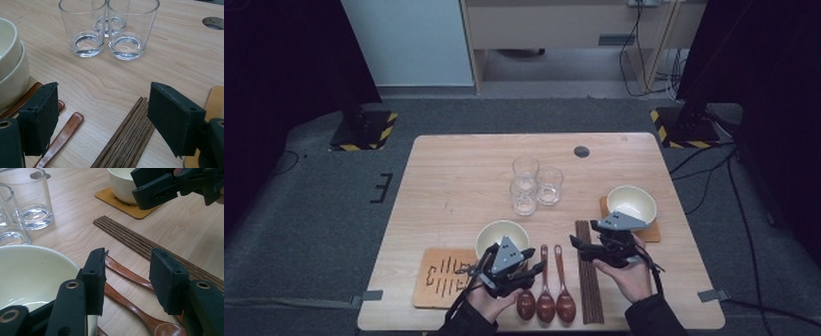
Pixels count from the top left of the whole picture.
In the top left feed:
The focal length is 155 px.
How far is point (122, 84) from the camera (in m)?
0.23
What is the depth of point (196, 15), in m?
0.34
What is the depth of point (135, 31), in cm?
22.1
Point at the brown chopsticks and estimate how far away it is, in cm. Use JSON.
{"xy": [124, 139], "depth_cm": 17.9}
